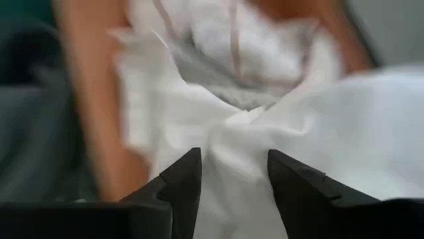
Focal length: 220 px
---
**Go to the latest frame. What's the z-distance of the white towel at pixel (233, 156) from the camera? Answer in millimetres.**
approx. 113 millimetres

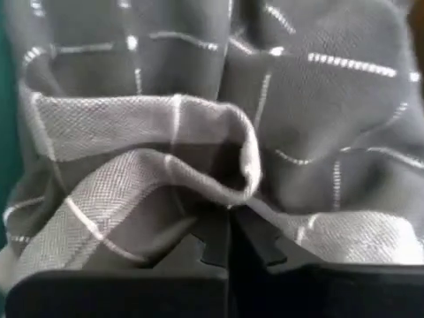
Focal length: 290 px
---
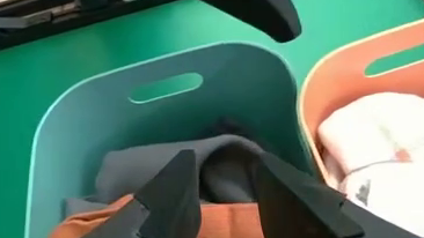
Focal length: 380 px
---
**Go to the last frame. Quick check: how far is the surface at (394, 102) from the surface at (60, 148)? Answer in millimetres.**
approx. 238 millimetres

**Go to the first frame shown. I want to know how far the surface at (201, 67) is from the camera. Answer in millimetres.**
approx. 168 millimetres

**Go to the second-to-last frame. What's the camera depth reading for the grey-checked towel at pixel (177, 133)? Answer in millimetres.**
approx. 90 millimetres

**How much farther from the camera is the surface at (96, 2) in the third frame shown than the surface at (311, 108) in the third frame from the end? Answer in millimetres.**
338 millimetres

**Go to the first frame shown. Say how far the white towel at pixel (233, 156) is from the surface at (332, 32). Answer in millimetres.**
approx. 136 millimetres

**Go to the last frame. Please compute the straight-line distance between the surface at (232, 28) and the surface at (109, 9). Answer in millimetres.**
approx. 161 millimetres

